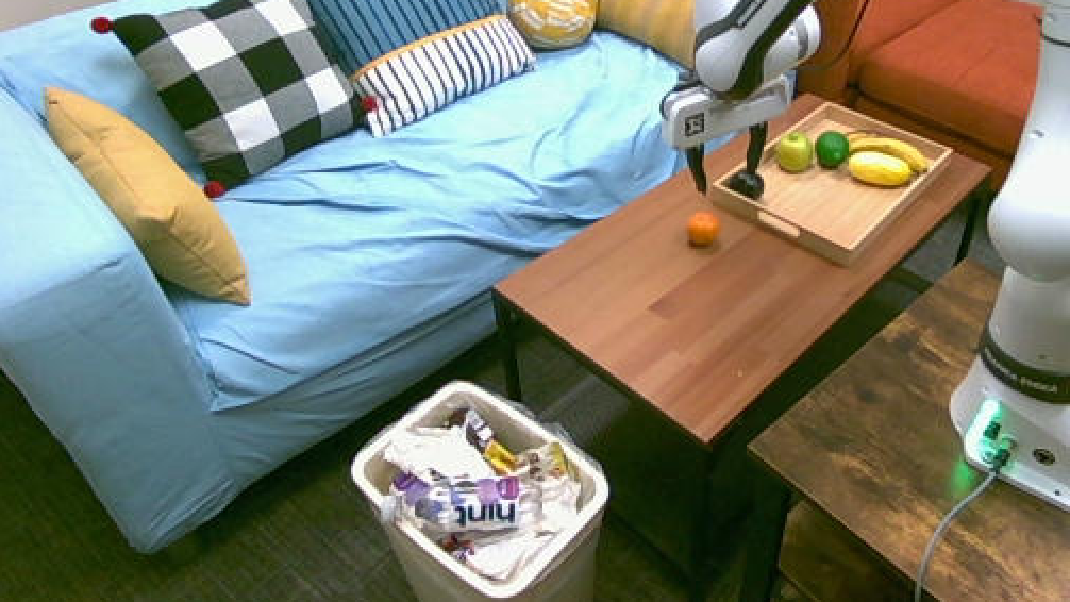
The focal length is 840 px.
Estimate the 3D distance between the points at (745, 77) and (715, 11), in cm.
13.8
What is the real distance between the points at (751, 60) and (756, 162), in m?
0.329
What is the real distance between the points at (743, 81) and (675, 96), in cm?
17.9
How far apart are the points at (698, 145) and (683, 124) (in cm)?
5.5
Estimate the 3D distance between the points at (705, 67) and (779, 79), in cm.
22.6
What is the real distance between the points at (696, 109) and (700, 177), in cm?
12.2
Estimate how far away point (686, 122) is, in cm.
117.5
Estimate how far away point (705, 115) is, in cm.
118.9
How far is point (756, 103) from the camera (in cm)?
122.0
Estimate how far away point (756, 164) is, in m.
1.291
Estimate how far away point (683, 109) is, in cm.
116.2
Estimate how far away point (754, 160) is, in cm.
128.5
